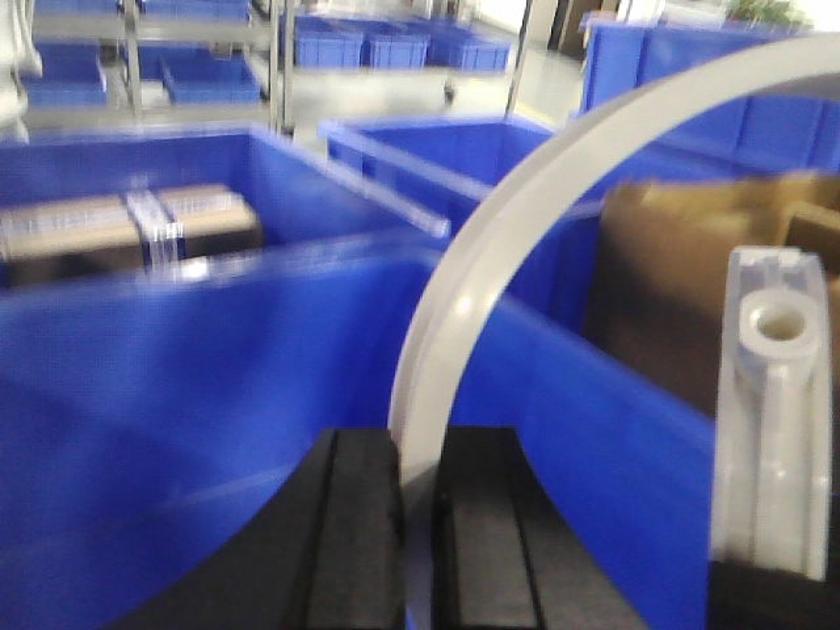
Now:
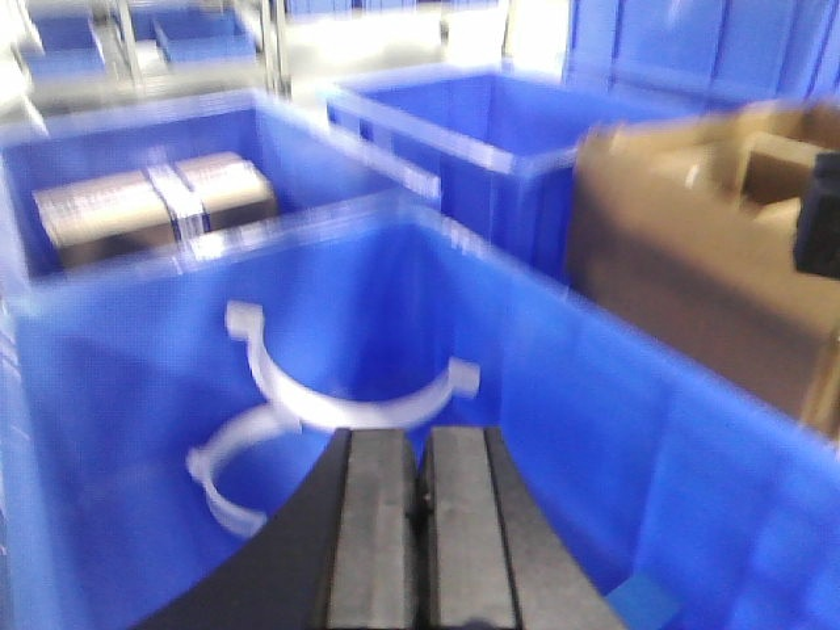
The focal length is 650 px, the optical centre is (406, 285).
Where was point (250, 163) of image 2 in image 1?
[239, 195]
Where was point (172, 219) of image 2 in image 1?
[143, 243]
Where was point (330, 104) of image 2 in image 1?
[331, 138]
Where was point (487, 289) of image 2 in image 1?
[504, 344]
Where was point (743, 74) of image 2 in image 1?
[773, 140]
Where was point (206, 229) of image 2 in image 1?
[181, 256]
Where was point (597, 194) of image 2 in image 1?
[626, 248]
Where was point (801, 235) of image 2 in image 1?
out of view
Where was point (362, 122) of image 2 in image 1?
[365, 159]
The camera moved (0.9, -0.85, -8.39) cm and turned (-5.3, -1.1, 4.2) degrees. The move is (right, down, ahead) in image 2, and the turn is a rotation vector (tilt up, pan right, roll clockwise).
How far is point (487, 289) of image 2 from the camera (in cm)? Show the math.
In image 1: (504, 344)
Lens distortion: small
Without the rotation = (504, 344) rotated by (5.3, 1.1, -4.2) degrees = (518, 276)
Disparity in x = 518 − 487 = 31 px
Pixels from centre = 518 − 406 = 112 px
Depth = (focal length × move right − pixels from centre × move ahead) / disparity = (650 × 0.9 − 112 × (-8.39)) / 31 = (585 − (-939.68)) / 31 = 1524.68 / 31 = 49.2 cm
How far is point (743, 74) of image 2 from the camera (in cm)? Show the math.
In image 1: (773, 140)
Lens distortion: small
Without the rotation = (773, 140) rotated by (5.3, 1.1, -4.2) degrees = (786, 45)
Disparity in x = 786 − 743 = 43 px
Pixels from centre = 786 − 406 = 380 px
Depth = (focal length × move right − pixels from centre × move ahead) / disparity = (650 × 0.9 − 380 × (-8.39)) / 43 = (585 − (-3188.2)) / 43 = 3773.2 / 43 = 87.7 cm
